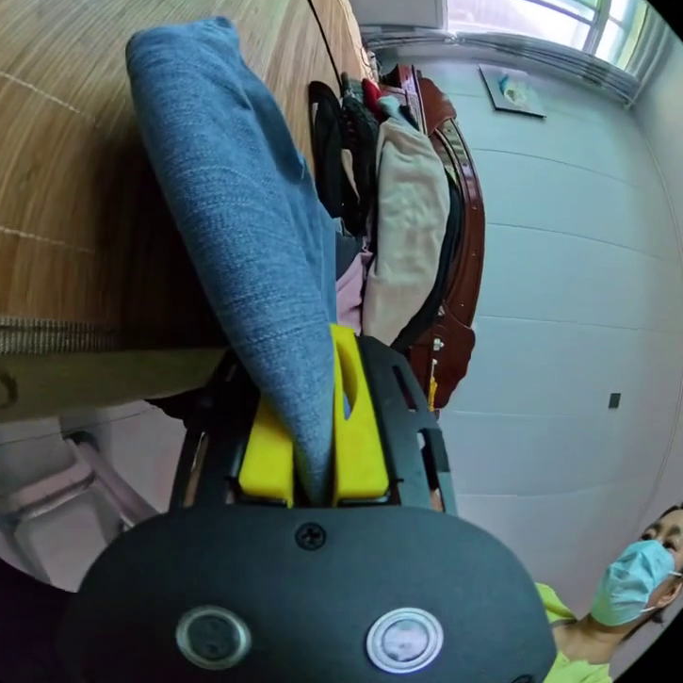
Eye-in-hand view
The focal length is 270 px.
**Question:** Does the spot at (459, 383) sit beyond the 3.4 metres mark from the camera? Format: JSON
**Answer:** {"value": false}

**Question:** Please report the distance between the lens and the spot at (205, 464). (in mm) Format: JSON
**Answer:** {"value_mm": 63}

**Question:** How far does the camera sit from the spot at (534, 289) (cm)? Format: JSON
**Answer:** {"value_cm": 171.0}

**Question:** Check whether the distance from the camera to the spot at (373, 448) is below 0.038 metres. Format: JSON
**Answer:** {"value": false}

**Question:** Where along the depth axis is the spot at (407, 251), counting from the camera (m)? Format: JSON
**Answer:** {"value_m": 0.744}

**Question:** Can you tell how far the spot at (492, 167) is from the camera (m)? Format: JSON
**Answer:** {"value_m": 1.747}

